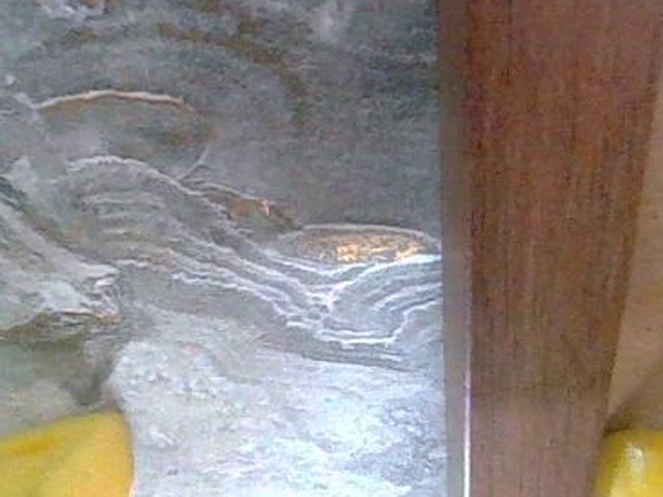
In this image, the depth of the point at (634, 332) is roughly 3.4 inches.
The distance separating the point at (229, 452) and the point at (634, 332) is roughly 2.2 inches.
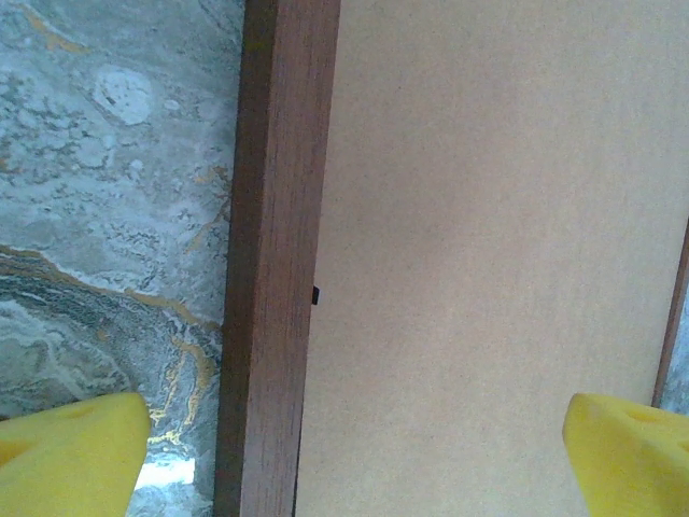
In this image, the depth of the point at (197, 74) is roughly 3.5 inches.
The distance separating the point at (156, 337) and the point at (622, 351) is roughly 11.9 inches.
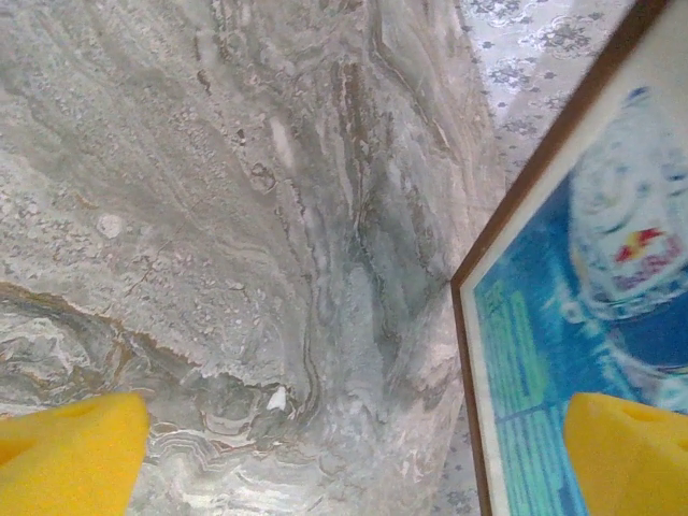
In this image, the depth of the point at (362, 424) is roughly 17.2 inches.
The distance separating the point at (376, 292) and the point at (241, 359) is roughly 6.7 inches.
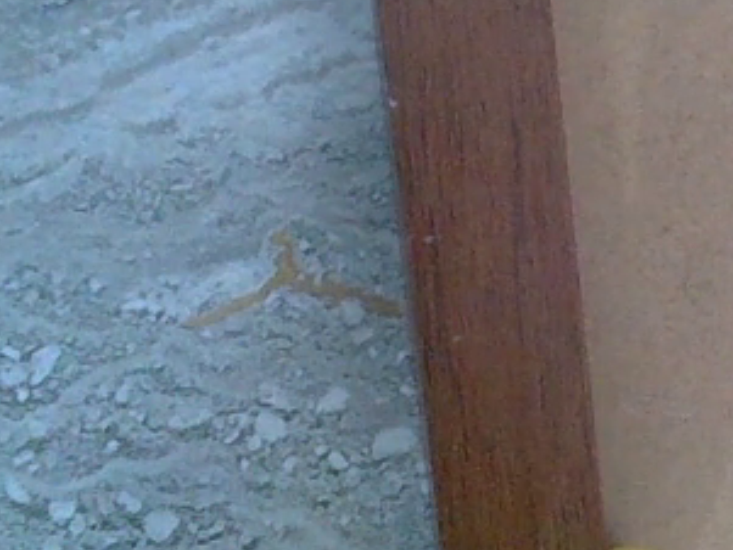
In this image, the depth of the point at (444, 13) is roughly 3.4 inches.
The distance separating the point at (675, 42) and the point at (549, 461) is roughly 1.8 inches.
